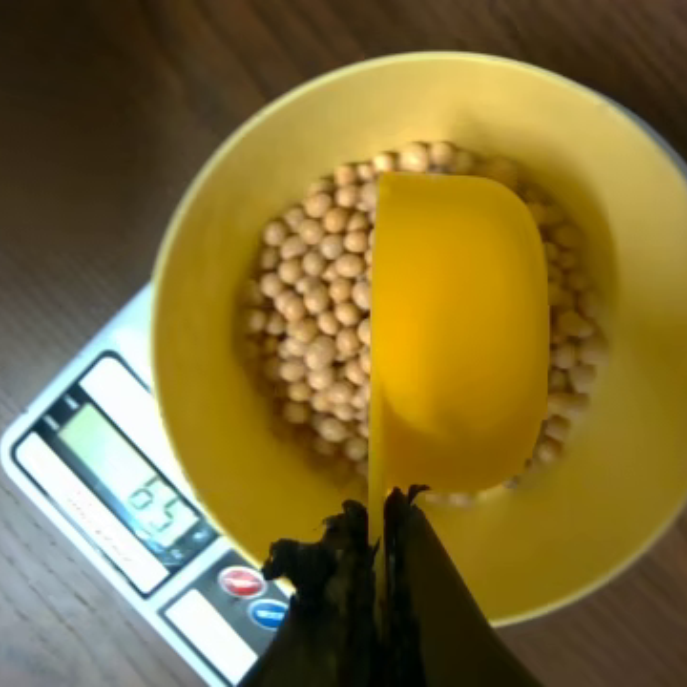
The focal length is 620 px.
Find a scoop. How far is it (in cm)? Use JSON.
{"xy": [460, 268], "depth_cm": 10.1}
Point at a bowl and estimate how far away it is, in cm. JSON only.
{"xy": [544, 541], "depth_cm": 14.6}
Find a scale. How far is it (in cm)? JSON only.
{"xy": [86, 457], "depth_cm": 20.0}
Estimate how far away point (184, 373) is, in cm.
13.7
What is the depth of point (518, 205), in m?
0.111
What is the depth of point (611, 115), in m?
0.120
